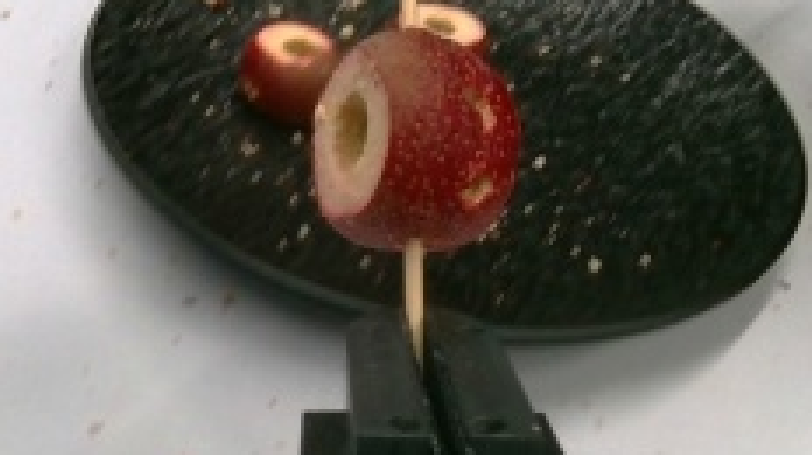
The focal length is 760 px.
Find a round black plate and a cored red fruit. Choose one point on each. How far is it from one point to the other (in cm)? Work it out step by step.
Round black plate: at (659, 204), depth ≈ 21.0 cm
Cored red fruit: at (414, 110), depth ≈ 8.2 cm
Difference in the image plane ≈ 8.2 cm
Depth difference = 21.0 - 8.2 = 12.8 cm
Distance = √(difference in the image plane² + depth difference²) = √(8.2² + 12.8²) = 15.2 cm
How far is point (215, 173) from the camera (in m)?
0.19
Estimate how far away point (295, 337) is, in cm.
18.3
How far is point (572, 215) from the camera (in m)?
0.21
